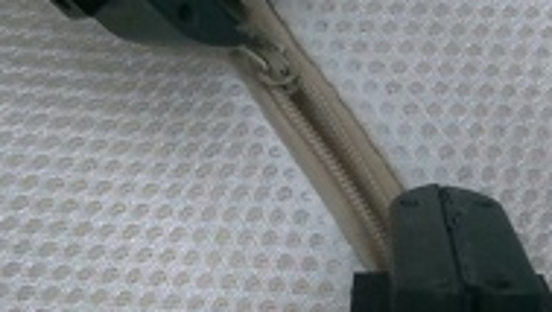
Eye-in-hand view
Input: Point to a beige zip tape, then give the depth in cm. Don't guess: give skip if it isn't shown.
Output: (x=331, y=161), 11.7 centimetres
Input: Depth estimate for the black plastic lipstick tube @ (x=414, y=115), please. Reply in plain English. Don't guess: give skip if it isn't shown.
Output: skip
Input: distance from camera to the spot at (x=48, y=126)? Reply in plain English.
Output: I'd estimate 11.1 centimetres.
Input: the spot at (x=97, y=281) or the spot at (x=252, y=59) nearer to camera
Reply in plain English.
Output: The spot at (x=97, y=281) is in front.
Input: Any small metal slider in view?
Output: Yes.
